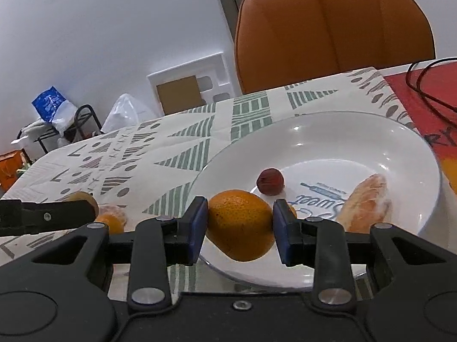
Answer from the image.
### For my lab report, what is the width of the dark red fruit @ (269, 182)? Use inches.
1.0 inches

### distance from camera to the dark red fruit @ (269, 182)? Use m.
0.278 meters

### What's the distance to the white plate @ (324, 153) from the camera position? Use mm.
307 millimeters

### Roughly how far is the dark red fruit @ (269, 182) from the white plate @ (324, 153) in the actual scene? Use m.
0.067 meters

